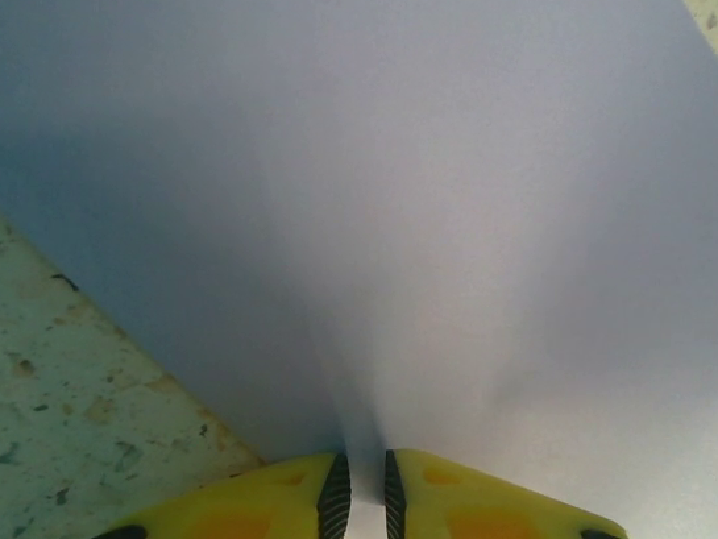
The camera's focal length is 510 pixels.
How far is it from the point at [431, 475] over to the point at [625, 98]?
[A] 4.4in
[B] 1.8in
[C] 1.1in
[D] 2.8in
D
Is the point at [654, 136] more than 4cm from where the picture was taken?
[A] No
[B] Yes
B
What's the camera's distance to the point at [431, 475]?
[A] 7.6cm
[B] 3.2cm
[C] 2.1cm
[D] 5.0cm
A
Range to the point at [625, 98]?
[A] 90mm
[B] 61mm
A
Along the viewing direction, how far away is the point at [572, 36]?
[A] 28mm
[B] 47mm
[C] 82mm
C
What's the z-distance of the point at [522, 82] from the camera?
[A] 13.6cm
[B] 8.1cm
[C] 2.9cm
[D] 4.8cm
B
